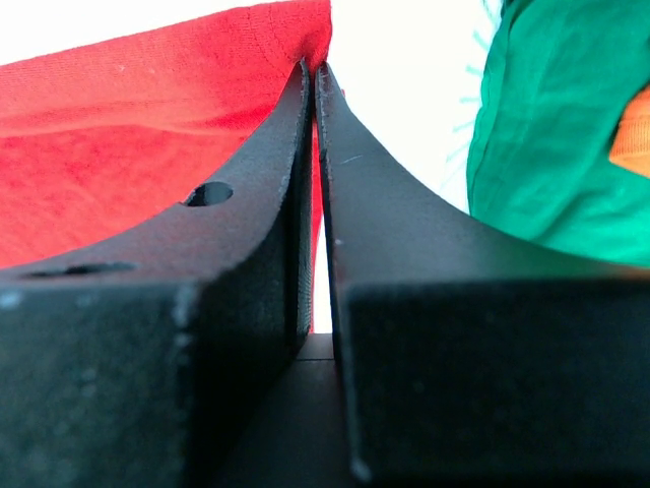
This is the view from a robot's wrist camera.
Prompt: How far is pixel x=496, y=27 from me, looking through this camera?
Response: 13.9 centimeters

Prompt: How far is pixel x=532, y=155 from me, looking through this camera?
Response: 16.7 centimeters

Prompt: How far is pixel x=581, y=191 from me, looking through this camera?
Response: 17.3 centimeters

